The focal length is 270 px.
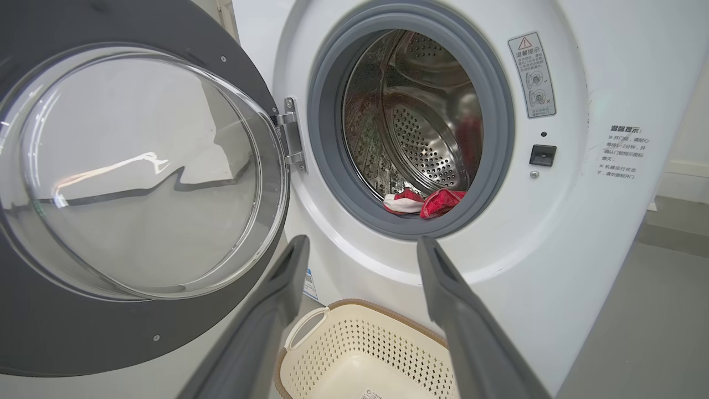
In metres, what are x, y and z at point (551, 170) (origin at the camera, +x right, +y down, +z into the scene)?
(0.219, -0.056, 0.293)

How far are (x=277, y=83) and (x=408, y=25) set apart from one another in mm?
268

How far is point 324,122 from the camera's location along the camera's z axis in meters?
0.501

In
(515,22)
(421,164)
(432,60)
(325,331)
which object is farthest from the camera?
(421,164)

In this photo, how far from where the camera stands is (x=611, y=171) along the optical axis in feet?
0.808

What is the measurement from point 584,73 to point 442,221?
0.755ft

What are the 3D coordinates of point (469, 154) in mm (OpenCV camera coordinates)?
(300, -171, 692)

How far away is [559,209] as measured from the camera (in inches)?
11.70

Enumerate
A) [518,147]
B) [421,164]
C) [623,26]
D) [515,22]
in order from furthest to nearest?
[421,164] → [518,147] → [515,22] → [623,26]

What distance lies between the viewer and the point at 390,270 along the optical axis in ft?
1.709

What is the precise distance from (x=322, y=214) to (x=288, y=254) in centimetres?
49.7

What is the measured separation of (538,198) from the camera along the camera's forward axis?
31.3 cm

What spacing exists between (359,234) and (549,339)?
0.342 meters

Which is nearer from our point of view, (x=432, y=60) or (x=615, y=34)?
(x=615, y=34)

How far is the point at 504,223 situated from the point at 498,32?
219 mm

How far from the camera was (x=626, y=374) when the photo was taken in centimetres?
52.2

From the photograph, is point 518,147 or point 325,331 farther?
point 325,331

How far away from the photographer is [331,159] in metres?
0.531

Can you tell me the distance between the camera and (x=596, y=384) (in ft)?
1.691

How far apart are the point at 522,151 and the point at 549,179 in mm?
43

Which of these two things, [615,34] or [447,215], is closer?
[615,34]

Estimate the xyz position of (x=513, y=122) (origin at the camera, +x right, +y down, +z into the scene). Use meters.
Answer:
(0.180, -0.111, 0.300)

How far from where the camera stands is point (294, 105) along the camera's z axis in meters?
0.499
